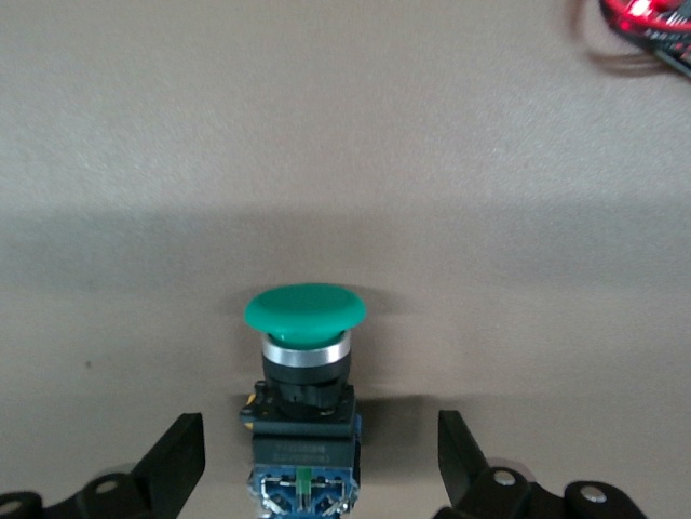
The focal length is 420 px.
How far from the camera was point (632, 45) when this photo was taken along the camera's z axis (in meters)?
0.137

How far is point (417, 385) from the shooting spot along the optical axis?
15.9cm

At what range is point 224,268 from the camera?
154 millimetres

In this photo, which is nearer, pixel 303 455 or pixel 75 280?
pixel 303 455

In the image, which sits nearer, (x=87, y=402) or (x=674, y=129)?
(x=674, y=129)

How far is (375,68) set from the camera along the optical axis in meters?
0.141

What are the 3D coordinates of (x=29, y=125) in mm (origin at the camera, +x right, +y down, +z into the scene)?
(-114, -49, 148)

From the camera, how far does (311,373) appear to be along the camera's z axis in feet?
0.427

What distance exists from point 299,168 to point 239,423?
0.101 meters

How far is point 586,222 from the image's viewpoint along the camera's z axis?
0.481ft

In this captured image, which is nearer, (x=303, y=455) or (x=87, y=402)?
(x=303, y=455)

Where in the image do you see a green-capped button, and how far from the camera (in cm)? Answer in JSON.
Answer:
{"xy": [306, 325], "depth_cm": 12.7}

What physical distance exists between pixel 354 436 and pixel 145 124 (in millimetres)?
130

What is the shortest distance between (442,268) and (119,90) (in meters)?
0.130

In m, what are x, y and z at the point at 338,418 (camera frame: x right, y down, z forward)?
(-0.003, 0.050, 0.135)

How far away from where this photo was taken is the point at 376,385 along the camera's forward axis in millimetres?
160

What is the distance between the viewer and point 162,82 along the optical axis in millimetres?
144

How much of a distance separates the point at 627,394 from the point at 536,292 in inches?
2.11
